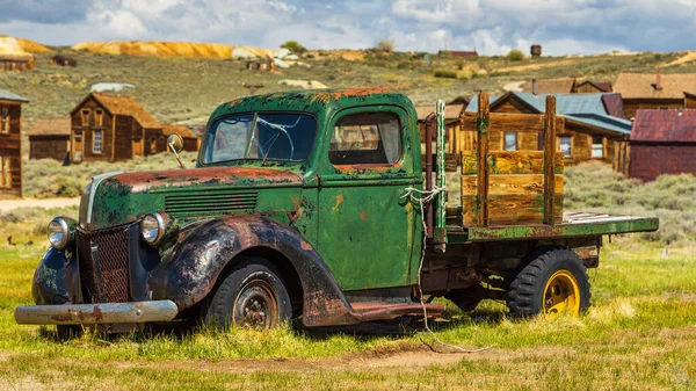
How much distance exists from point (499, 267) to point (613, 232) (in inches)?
56.3

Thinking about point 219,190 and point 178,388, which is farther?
point 219,190

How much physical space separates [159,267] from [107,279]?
0.58 meters

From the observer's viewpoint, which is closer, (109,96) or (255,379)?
(255,379)

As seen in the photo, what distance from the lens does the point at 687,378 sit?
7703 millimetres

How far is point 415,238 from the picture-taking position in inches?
399

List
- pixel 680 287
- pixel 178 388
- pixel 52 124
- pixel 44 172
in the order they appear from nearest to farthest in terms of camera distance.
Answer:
1. pixel 178 388
2. pixel 680 287
3. pixel 44 172
4. pixel 52 124

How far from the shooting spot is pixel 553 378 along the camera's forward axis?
7.68 meters

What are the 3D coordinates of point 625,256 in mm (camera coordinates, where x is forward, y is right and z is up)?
(21344, 5443, -1204)

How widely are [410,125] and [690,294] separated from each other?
6.37 meters

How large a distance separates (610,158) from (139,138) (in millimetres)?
29773

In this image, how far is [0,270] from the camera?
17750mm

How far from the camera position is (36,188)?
49.7 metres

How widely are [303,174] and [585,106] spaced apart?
51944 millimetres

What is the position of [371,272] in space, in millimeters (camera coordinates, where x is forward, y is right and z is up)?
(9836, 215, -691)

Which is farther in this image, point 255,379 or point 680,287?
point 680,287

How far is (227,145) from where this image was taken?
33.6 feet

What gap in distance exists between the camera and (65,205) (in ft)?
131

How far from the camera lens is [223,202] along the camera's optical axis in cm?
898

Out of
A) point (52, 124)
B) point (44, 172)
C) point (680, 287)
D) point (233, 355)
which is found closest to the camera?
point (233, 355)

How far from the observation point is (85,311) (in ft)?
27.7

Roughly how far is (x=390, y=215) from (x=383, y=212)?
3.3 inches

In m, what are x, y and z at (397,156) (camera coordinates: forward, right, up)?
(10.02, 0.45, 0.36)
